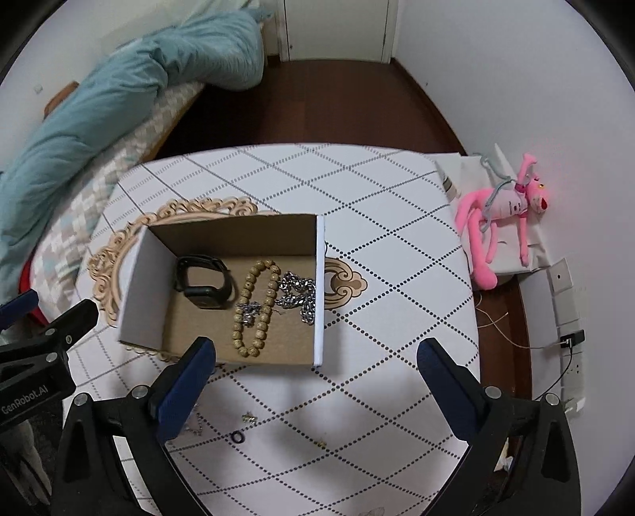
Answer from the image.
How far would I have to move to get from the box at (x=320, y=294) to pixel (x=212, y=425) in a straight line, in millimetres?
173

Of the box at (x=320, y=294) and pixel (x=414, y=326), which sits deeper in the scene?
pixel (x=414, y=326)

What depth does the camera see pixel (x=196, y=136) at, in millimetres?
1029

is the camera less than 260 millimeters away from pixel (x=239, y=222)
Yes

Say the depth of pixel (x=471, y=322). [millimetres]
224

depth from camera for pixel (x=225, y=113)
[millimetres]
1107

distance from pixel (x=225, y=113) to pixel (x=471, y=322), in millimetres?
1454

